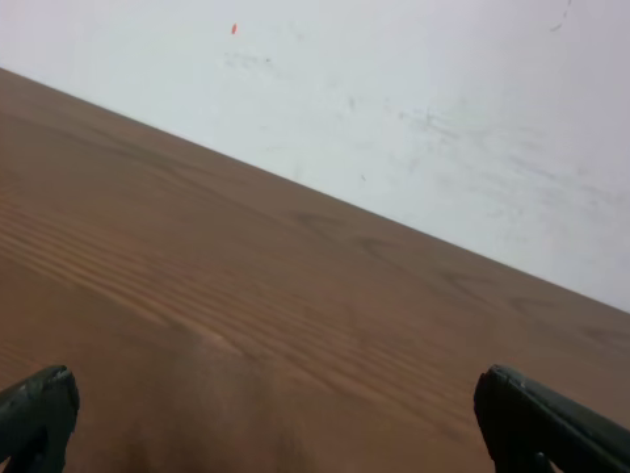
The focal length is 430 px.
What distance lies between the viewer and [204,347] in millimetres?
310

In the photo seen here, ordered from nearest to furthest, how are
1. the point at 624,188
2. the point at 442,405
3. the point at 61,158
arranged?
the point at 442,405, the point at 61,158, the point at 624,188

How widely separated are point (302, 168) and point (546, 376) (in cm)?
38.5

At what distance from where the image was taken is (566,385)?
0.44m

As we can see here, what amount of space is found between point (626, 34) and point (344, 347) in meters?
0.48

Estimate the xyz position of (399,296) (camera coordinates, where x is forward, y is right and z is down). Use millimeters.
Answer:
(469, 90, 64)

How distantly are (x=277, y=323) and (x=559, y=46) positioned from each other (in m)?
0.46

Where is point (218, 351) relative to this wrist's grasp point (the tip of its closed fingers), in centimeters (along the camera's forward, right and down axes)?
(21.8, -6.3, 5.2)

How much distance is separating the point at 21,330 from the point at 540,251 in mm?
635

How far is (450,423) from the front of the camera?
342 millimetres

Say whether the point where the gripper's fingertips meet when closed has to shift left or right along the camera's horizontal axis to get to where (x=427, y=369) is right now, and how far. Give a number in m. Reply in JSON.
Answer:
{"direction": "right", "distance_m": 0.107}

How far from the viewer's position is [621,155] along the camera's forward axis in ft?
1.85

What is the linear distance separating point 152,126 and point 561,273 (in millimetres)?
633

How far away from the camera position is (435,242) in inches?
24.40

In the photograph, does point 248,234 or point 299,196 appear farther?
point 299,196

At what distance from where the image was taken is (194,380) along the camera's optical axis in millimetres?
284

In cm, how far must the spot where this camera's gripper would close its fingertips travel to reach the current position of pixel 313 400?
23.1

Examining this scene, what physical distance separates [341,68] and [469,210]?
0.26 m

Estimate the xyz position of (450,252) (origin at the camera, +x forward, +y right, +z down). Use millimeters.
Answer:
(614, 188, 23)

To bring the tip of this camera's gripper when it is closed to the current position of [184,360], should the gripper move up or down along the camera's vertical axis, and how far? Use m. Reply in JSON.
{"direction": "down", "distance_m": 0.054}

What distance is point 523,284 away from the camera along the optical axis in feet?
2.01

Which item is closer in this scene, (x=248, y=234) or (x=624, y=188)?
(x=248, y=234)

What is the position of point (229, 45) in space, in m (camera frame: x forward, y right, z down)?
(0.549, -0.113, -0.250)

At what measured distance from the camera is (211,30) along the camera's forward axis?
0.54 metres

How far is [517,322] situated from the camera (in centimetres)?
51.5

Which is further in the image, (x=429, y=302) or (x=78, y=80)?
(x=78, y=80)

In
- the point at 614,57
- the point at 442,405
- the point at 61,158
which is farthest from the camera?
the point at 614,57
